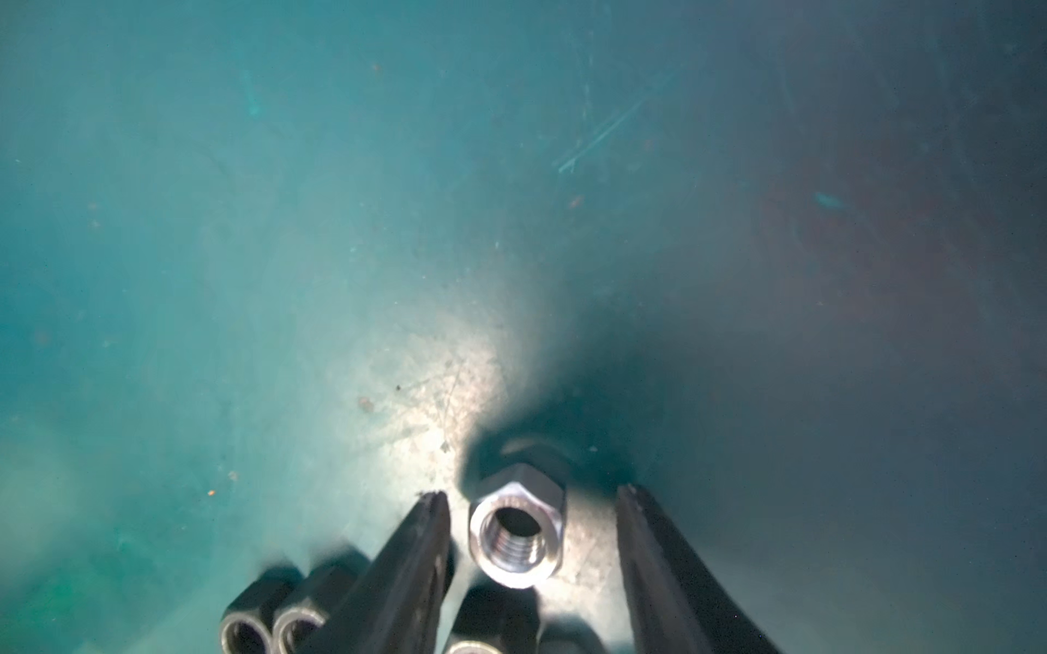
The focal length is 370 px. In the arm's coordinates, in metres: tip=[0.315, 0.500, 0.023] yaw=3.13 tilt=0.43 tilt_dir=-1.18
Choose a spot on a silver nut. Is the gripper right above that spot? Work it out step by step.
Silver nut: at (517, 534)
Going straight down, the gripper lands at: (540, 531)
Error right in the image ≈ -0.006 m
Error up in the image ≈ -0.003 m
Image right, in the arm's axes = (cos(yaw), sin(yaw)) = (cos(3.13), sin(3.13)) = (-1.000, 0.012)
Image up, in the arm's axes = (-sin(yaw), cos(yaw)) = (-0.012, -1.000)
Move = error right × image right + error up × image up = -0.006 × (-1.000, 0.012) + (-0.003) × (-0.012, -1.000) = (0.006, 0.003) m
Target = tip + move = (0.315, 0.500) + (0.006, 0.003) = (0.321, 0.503) m
Length of the move = √(0.006² + 0.003²) = 0.007 m
Lined up (within 0.02 m)? 0.007 < 0.02, so yes
